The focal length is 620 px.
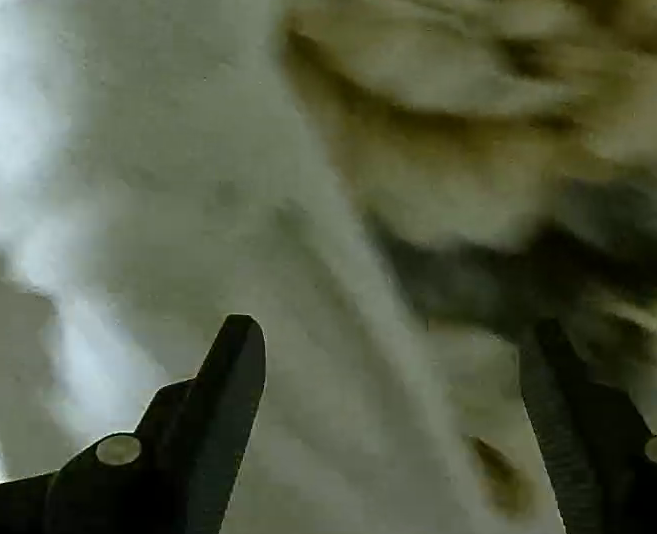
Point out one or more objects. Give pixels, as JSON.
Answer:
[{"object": "white garment", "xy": [75, 52]}]

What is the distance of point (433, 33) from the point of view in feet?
0.68

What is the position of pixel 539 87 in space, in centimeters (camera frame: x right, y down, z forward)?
(7.4, -6.2, 19.9)

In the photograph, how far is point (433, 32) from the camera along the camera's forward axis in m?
0.21

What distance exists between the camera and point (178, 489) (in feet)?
0.25

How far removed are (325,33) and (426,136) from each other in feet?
0.18

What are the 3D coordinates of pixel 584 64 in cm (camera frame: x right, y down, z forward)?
(8.9, -6.8, 19.1)

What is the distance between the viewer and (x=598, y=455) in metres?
0.08

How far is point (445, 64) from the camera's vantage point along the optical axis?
0.21 metres

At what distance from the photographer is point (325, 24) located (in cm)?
21.8

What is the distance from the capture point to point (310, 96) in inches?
9.00

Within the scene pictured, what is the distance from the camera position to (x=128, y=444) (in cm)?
8.1
